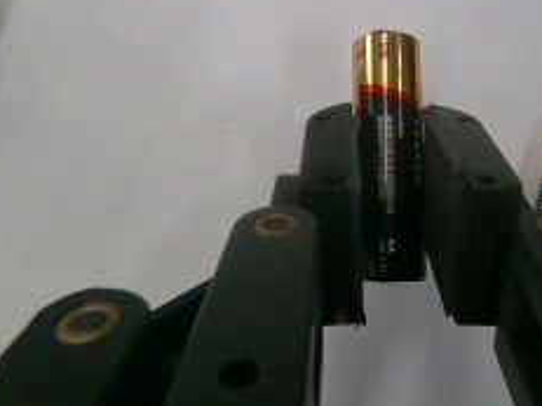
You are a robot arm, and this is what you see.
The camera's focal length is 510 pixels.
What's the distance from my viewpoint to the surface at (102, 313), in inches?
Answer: approximately 2.6 inches
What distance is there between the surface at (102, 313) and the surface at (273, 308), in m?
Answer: approximately 0.021 metres
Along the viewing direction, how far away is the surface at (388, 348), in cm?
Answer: approximately 12.5 centimetres
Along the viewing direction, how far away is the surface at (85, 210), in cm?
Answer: approximately 13.9 centimetres
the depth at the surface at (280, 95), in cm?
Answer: approximately 13.7 centimetres
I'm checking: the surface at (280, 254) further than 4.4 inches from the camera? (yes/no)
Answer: no
